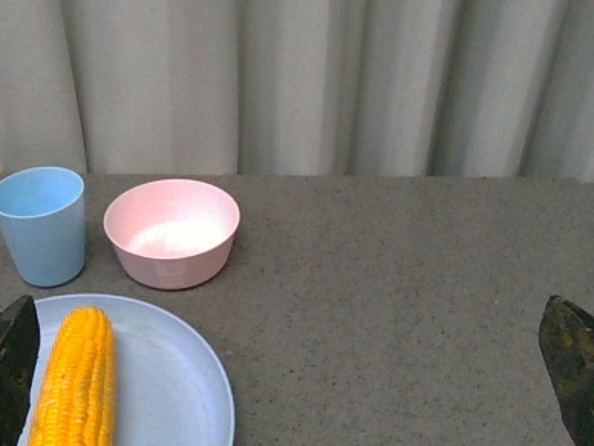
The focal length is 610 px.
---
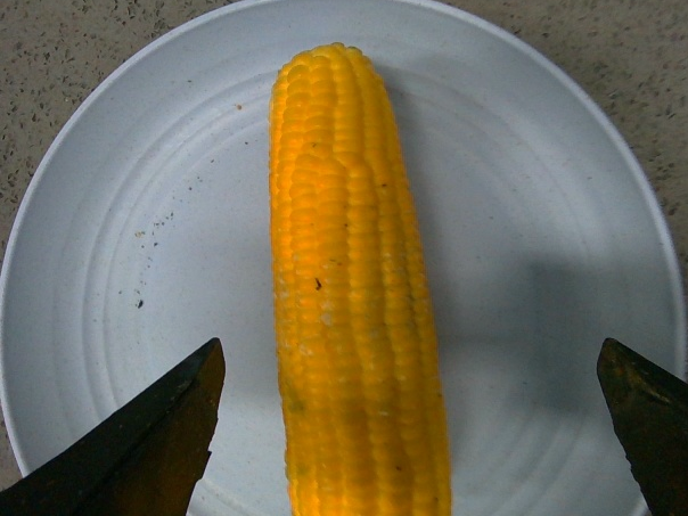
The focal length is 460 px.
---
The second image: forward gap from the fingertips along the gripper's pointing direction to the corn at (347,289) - 2.3 cm
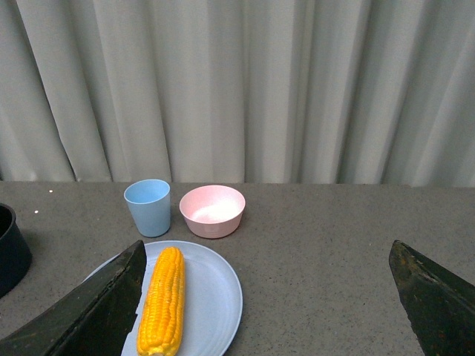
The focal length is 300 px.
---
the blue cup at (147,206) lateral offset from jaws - left by 15.7 cm
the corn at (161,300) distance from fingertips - 29.4 cm
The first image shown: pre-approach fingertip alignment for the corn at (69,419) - left by 10.0 cm; down by 22.9 cm
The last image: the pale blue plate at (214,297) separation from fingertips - 33.6 cm
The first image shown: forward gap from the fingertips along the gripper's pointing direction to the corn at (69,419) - 15.7 cm
